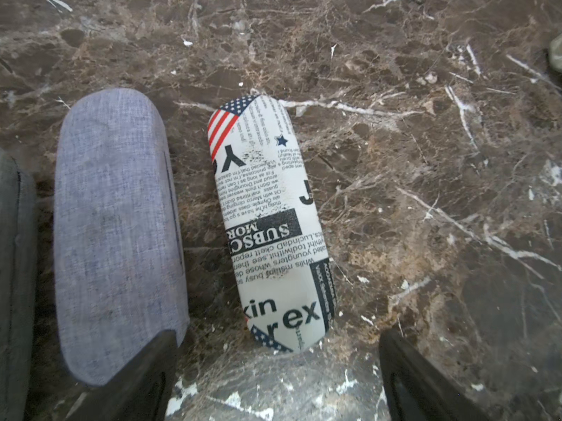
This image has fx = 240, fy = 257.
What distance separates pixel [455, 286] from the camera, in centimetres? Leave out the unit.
19.8
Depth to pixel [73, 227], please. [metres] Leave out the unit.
0.122
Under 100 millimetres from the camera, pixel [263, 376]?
no
